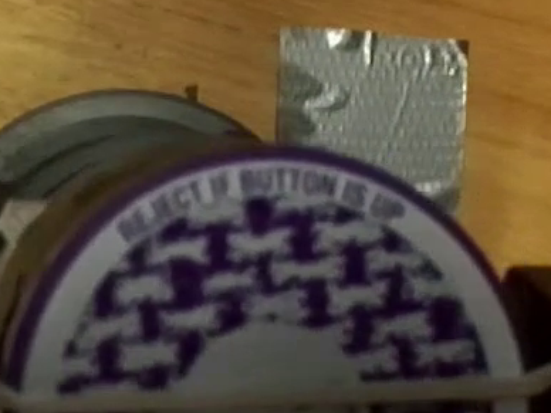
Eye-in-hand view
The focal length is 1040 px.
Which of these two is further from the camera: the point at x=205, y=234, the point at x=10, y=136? The point at x=10, y=136.
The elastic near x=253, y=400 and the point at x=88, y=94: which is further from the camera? The point at x=88, y=94.
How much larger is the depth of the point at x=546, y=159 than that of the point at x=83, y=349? Approximately 0.155 meters.
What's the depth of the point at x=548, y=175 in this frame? Approximately 0.286 meters.
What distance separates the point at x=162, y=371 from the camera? Approximately 0.134 meters.
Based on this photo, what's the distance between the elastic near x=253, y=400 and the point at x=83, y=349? Approximately 0.023 meters.
